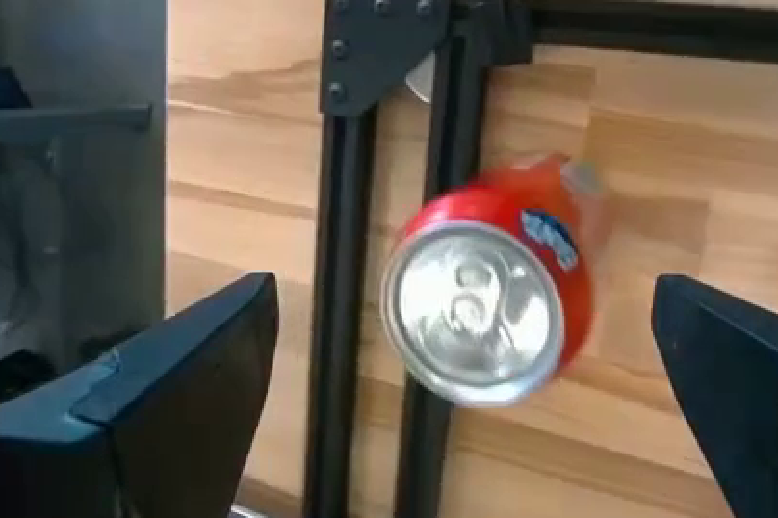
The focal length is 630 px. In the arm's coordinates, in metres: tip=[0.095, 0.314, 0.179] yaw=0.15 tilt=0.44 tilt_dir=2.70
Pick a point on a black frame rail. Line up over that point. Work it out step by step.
Black frame rail: at (395, 24)
Going straight down, the gripper lands at: (535, 239)
Gap right in the picture ≈ -0.080 m
Gap up in the picture ≈ 0.075 m
Picture right, in the arm's axes = (cos(yaw), sin(yaw)) = (cos(0.15), sin(0.15)) = (0.989, 0.149)
Picture up, in the arm's axes = (-sin(yaw), cos(yaw)) = (-0.149, 0.989)
Move = gap right × picture right + gap up × picture up = -0.080 × (0.989, 0.149) + 0.075 × (-0.149, 0.989) = (-0.090, 0.062) m
Goal = tip + move = (0.095, 0.314) + (-0.090, 0.062) = (0.005, 0.376) m
Distance to move = √((-0.090)² + 0.062²) = 0.109 m
Lined up before the move (within 0.02 m)? 0.109 ≥ 0.02, so no
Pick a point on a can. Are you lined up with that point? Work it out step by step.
Can: at (486, 284)
Going straight down, the gripper lands at: (535, 239)
Gap right in the picture ≈ -0.014 m
Gap up in the picture ≈ -0.013 m
Picture right, in the arm's axes = (cos(yaw), sin(yaw)) = (cos(0.15), sin(0.15)) = (0.989, 0.149)
Picture up, in the arm's axes = (-sin(yaw), cos(yaw)) = (-0.149, 0.989)
Move = gap right × picture right + gap up × picture up = -0.014 × (0.989, 0.149) + (-0.013) × (-0.149, 0.989) = (-0.012, -0.015) m
Goal = tip + move = (0.095, 0.314) + (-0.012, -0.015) = (0.083, 0.299) m
Distance to move = √((-0.012)² + (-0.015)²) = 0.019 m
Lined up (within 0.02 m)? 0.019 < 0.02, so yes
